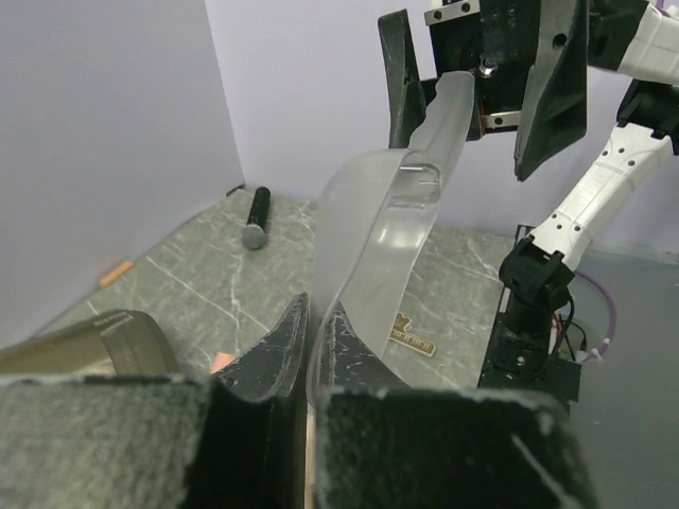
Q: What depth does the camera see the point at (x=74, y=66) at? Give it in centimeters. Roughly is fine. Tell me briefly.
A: Looking through the camera, the point at (x=74, y=66) is about 70 cm away.
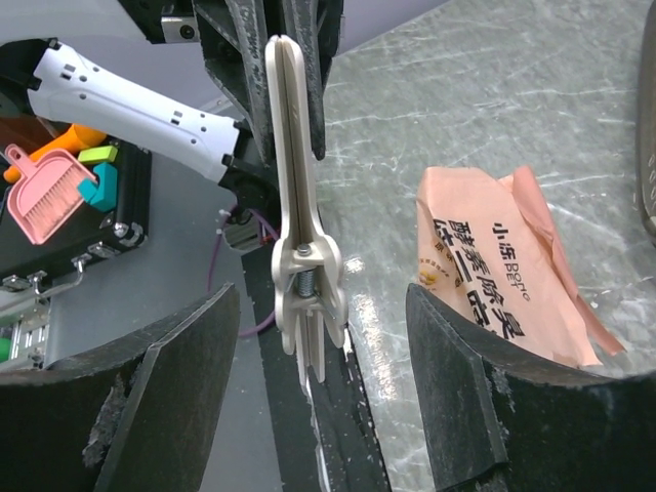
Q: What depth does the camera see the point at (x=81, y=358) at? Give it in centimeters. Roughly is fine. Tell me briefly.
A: Looking through the camera, the point at (x=81, y=358) is about 8 cm away.
